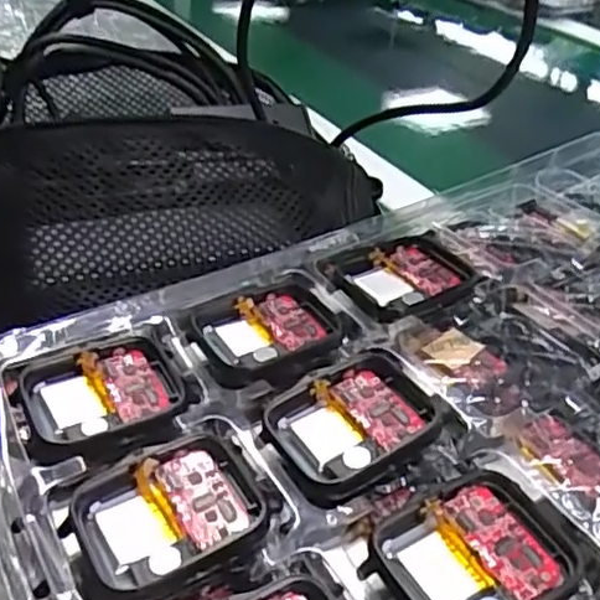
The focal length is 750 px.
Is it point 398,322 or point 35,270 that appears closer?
point 398,322

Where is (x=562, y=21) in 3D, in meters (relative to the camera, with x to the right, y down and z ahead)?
(0.307, -0.326, 0.888)

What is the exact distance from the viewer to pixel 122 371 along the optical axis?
0.761 ft

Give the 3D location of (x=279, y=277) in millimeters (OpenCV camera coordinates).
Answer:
(-7, -8, 270)

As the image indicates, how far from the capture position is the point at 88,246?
0.328m

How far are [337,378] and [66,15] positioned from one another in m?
0.351

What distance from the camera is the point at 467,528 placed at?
0.600 ft

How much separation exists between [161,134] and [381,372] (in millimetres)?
168

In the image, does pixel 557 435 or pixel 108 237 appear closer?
pixel 557 435

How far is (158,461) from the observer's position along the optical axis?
19.9 cm

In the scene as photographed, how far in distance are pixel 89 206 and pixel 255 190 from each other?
0.076 meters

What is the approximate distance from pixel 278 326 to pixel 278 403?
39 millimetres

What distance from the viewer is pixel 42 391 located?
0.724 feet

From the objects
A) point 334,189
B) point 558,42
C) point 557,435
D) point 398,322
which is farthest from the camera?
point 558,42

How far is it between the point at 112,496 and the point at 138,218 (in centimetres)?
16.5

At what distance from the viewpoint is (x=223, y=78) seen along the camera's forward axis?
49.4 cm

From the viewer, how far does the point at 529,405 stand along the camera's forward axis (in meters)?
0.225

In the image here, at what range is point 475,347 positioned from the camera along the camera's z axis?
0.827 feet

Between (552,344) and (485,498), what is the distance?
0.251 ft

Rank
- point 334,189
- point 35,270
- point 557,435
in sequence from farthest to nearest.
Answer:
point 334,189
point 35,270
point 557,435

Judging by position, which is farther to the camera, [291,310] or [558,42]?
[558,42]

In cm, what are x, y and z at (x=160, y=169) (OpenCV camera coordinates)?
(-6.2, -5.8, 33.8)

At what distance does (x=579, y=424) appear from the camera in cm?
21.9
